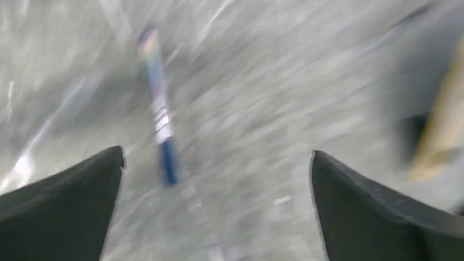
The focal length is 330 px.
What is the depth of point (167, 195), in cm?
29.9
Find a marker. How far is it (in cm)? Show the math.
Pixel: (149, 42)
Opposite edges: (146, 27), (168, 184)
Apparent size = √((168 − 146)² + (184 − 27)²) = 159 px
Real size ≈ 14.9 cm
Depth = focal length × real size / apparent size = 330 × 14.9 / 159 = 30.9 cm
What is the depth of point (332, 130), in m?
0.384
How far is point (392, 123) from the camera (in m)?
0.425
